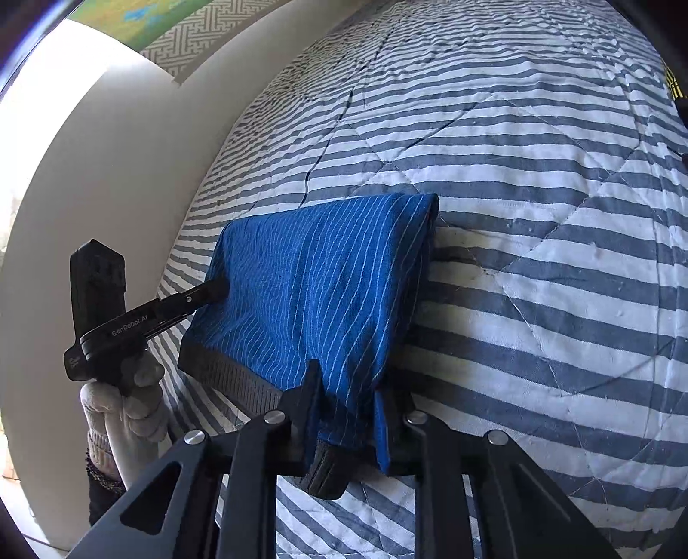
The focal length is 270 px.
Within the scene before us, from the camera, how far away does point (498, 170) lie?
116 mm

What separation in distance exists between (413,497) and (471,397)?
2.11 inches

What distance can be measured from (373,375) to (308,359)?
35 mm

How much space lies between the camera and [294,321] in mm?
132

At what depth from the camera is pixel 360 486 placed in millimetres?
108

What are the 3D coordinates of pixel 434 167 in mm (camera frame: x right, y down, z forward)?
(55, -80, 142)

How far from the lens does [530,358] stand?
85mm

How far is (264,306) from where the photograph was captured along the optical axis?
0.158 meters

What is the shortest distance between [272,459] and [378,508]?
0.252 feet

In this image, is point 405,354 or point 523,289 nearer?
point 523,289

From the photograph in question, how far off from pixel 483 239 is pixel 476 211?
17 mm

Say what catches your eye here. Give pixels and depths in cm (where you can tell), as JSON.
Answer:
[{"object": "pale wall", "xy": [108, 172]}, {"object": "dark grey waistband", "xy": [232, 375], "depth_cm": 16.2}]

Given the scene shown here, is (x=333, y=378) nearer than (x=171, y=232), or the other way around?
(x=333, y=378)

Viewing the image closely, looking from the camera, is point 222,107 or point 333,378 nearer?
point 333,378

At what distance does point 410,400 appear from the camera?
0.088 m

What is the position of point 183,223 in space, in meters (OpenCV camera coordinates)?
(-0.356, -0.165, 0.488)

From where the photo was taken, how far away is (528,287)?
94 millimetres

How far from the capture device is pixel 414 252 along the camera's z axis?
0.336ft
